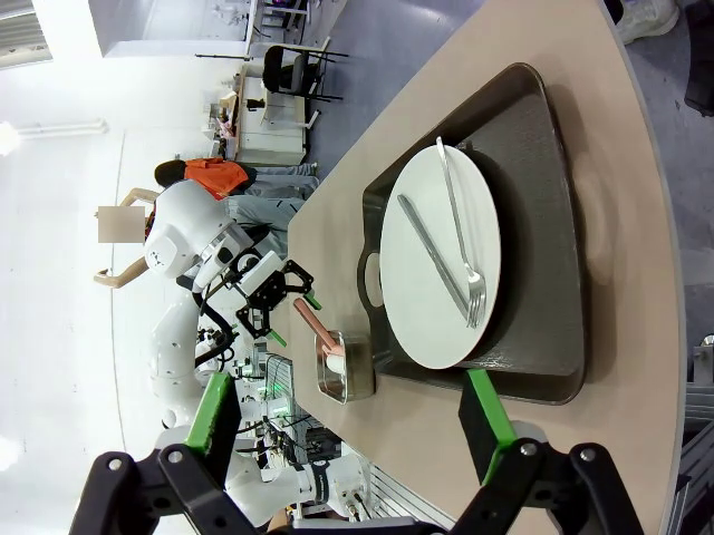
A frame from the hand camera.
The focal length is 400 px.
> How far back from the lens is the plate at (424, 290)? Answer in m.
0.494 metres
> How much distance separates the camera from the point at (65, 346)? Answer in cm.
383.5 centimetres
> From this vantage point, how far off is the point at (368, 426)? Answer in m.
0.694 metres
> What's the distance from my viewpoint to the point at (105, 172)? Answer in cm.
415.9 centimetres
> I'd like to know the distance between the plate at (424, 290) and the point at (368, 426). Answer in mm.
330 millimetres
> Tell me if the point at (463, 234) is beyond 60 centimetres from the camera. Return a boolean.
false
